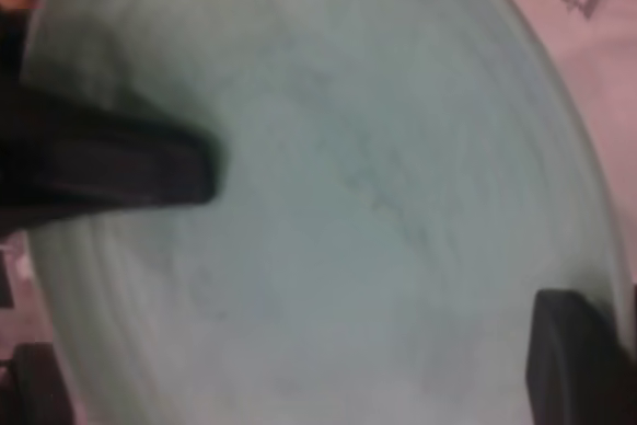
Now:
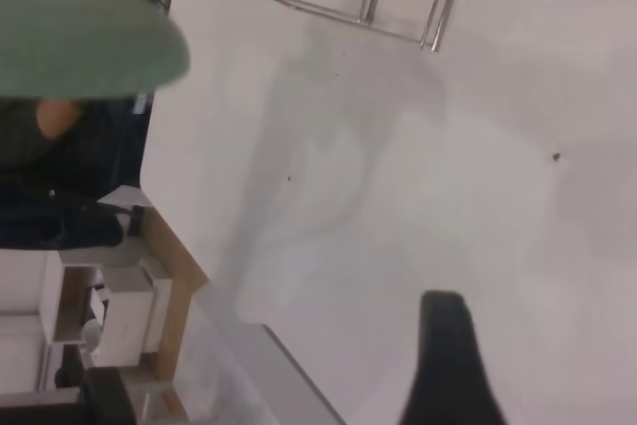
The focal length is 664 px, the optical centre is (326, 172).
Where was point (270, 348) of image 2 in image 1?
hidden
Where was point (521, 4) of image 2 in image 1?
out of view
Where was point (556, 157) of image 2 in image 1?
out of view
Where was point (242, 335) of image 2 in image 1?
hidden
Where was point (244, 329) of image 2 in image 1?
hidden
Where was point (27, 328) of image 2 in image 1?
out of view
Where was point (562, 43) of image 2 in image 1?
out of view
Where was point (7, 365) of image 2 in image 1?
out of view
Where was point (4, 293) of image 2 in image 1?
out of view
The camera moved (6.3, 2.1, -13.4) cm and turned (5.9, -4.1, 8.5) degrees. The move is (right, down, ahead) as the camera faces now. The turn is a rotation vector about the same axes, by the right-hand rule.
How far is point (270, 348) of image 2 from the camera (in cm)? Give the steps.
Same point in image 1: hidden, so can't triangulate
Depth ≈ 59.0 cm
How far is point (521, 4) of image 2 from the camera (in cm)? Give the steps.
Same point in image 1: out of view, so can't triangulate
Depth ≈ 38.1 cm
